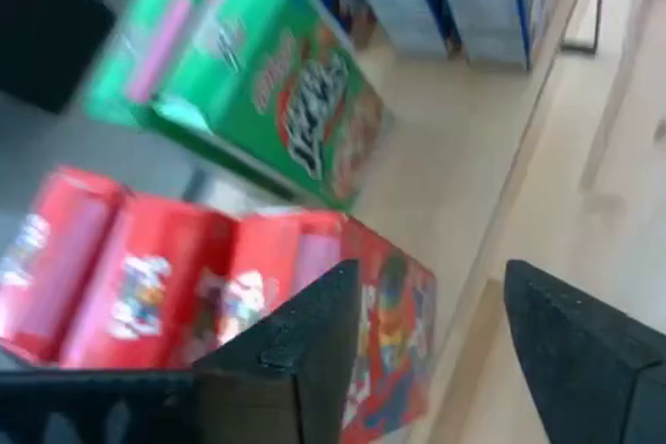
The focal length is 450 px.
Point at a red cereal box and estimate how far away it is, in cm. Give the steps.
Pixel: (24, 315)
Edge pixels: (8, 350), (93, 174)
Apparent span = sqrt((93 - 8)^2 + (350 - 174)^2) = 195 px
True span ≈ 7.2 cm
Distance from the camera = focal length * true span / apparent span = 450 * 7.2 / 195 = 16.6 cm
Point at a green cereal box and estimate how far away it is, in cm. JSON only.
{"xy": [269, 92], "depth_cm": 19.1}
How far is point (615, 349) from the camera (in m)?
0.063
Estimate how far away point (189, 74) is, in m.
0.176
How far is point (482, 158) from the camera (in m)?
0.256
